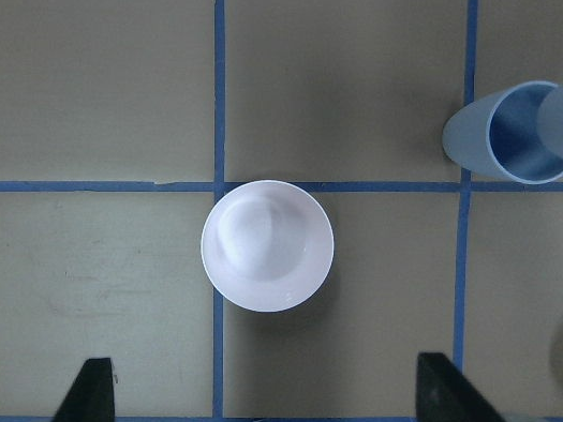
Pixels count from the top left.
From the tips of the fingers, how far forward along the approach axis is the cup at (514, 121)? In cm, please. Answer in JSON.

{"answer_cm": 30.1}

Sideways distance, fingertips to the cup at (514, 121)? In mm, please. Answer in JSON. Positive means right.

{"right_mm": 248}

